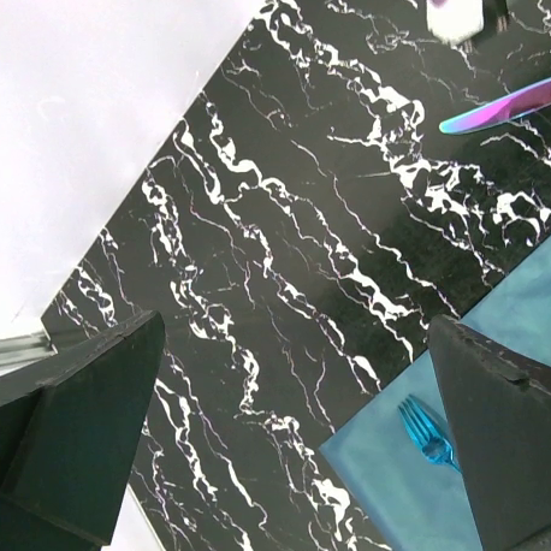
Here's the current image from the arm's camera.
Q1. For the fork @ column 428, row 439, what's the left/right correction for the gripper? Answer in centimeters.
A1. 10.7 to the right

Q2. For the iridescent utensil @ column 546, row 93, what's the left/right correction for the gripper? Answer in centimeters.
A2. 18.8 to the right

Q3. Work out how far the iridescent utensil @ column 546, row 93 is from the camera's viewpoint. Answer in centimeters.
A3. 35.5

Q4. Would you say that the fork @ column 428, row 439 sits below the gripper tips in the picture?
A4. yes

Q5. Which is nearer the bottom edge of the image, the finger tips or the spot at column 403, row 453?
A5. the spot at column 403, row 453

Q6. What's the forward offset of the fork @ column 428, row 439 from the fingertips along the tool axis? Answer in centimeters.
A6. 6.0

